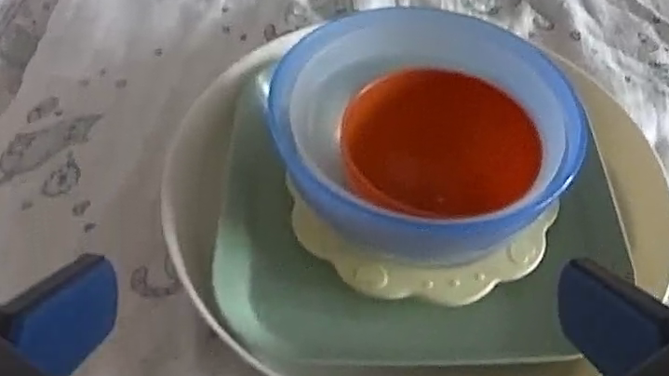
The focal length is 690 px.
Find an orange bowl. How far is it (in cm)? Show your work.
Pixel: (440, 149)
Edges: (340, 144), (542, 144)
Apparent span = 542 - 340 = 202 px
True span ~ 6.8 cm
Depth = focal length * true span / apparent span = 690 * 6.8 / 202 = 23.2 cm
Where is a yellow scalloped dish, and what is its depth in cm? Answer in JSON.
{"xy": [421, 282], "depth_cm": 21.5}
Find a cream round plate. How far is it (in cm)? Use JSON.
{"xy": [654, 185], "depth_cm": 24.4}
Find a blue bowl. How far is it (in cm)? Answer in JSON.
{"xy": [421, 221], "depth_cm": 19.1}
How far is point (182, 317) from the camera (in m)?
0.218
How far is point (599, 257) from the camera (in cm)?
22.5
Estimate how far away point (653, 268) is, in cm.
21.8
